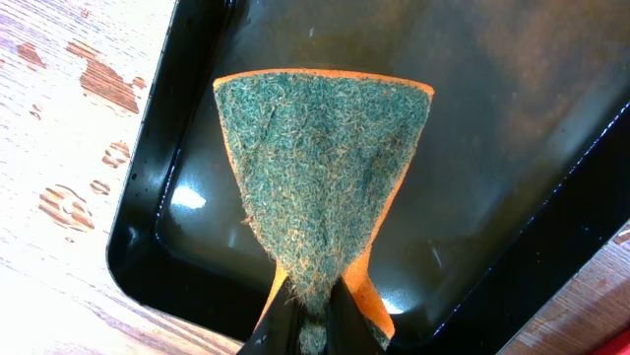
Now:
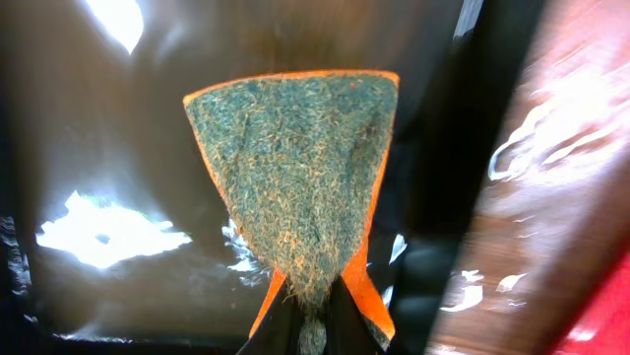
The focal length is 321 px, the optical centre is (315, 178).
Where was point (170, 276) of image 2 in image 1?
hidden
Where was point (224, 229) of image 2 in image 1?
hidden
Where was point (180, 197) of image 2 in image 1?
hidden
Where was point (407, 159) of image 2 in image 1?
[519, 198]
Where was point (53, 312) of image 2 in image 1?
[172, 231]
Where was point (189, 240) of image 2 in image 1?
hidden
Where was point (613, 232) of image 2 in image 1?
out of view
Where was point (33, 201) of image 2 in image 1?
[204, 133]
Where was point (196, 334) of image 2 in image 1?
hidden
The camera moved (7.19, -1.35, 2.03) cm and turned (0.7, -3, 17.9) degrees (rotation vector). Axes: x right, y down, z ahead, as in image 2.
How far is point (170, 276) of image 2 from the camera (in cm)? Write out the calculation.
In image 1: hidden, so can't triangulate
Estimated depth ≈ 15.2 cm
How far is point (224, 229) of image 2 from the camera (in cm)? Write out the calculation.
In image 1: hidden, so can't triangulate
Estimated depth ≈ 14.5 cm
